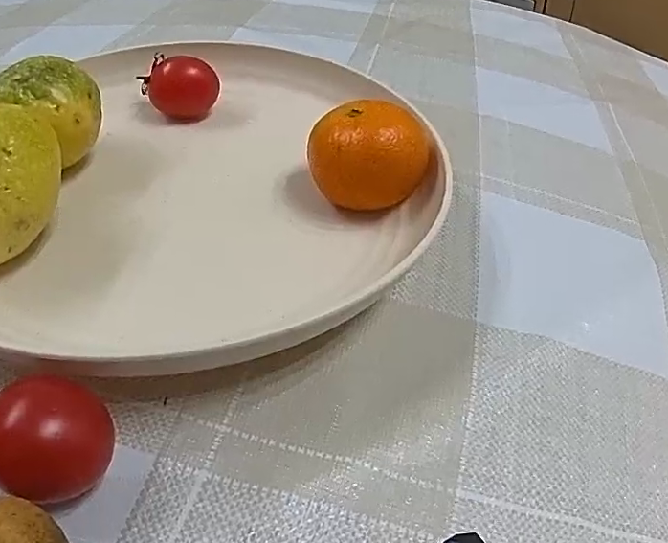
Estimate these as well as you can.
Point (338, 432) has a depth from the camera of 0.151 meters.
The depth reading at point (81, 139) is 0.206 meters.
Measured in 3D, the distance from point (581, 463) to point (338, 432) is 0.072 meters.
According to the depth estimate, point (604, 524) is 0.139 meters from the camera.
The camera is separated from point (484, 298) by 0.198 meters.
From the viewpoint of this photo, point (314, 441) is 0.148 meters away.
